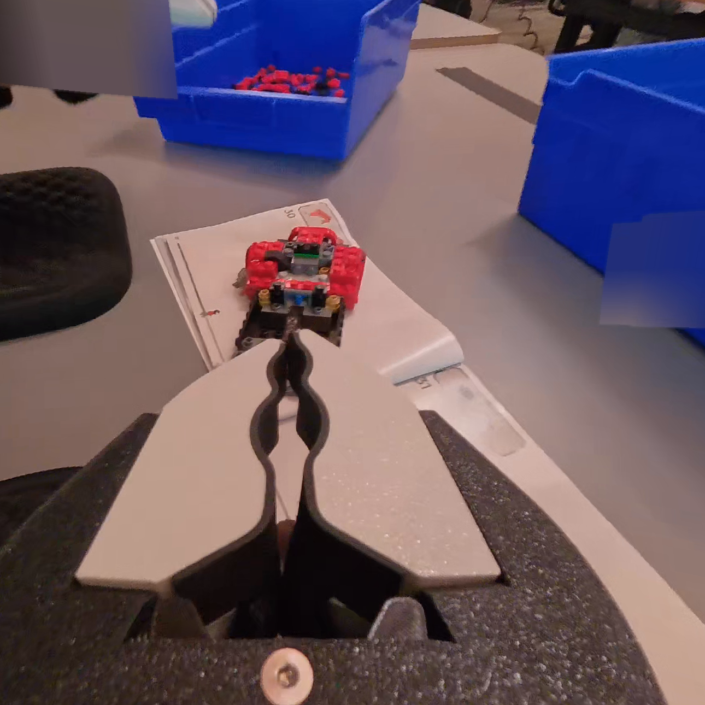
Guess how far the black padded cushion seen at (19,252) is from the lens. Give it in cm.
24.9 cm
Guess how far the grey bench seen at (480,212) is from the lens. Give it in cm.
37.3 cm
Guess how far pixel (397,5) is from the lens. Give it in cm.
41.2 cm
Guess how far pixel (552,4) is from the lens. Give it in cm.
294.2 cm
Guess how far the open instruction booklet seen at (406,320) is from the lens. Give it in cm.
26.1 cm
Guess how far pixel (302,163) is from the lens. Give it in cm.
41.4 cm
